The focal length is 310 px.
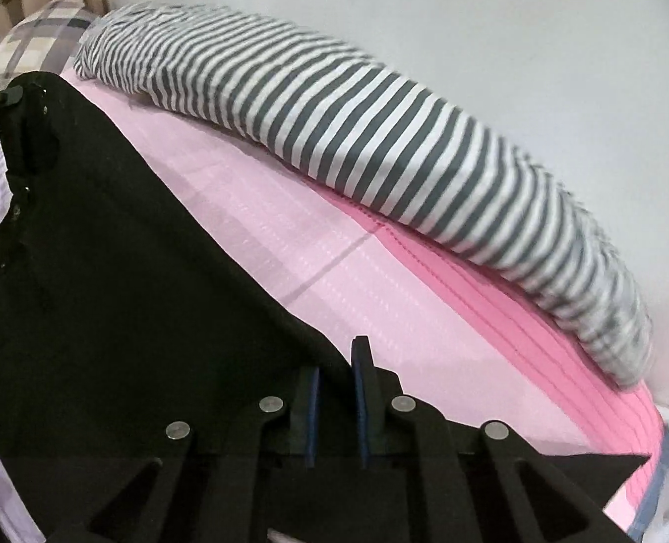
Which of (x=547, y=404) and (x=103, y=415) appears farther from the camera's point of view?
(x=547, y=404)

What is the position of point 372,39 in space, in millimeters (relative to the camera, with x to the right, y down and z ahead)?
(44, -273, 282)

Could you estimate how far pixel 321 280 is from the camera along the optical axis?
235mm

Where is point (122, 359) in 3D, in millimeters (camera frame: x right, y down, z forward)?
(-108, 45, 124)

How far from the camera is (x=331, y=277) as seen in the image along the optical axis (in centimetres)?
23.7

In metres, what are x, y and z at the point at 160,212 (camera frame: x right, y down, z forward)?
(-0.097, -0.032, 0.149)

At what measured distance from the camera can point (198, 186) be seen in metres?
0.256

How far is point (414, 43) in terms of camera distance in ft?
0.853

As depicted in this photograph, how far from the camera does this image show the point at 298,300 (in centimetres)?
22.6

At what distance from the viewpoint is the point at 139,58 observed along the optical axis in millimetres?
244

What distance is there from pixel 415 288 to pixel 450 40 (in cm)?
26.0

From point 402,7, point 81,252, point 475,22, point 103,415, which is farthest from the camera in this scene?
point 402,7

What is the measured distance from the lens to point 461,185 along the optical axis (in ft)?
0.708

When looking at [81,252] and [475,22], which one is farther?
[475,22]

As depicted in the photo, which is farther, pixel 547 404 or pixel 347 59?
pixel 347 59

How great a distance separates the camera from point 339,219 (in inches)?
10.24

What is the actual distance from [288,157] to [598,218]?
34.5cm

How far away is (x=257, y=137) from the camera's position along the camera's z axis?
0.261m

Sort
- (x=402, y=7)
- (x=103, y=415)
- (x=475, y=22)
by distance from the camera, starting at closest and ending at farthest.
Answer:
1. (x=103, y=415)
2. (x=475, y=22)
3. (x=402, y=7)

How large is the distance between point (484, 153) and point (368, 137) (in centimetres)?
9.8

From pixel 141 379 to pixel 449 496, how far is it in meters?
0.141

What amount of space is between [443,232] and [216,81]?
0.252m

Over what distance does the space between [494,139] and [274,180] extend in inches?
8.20
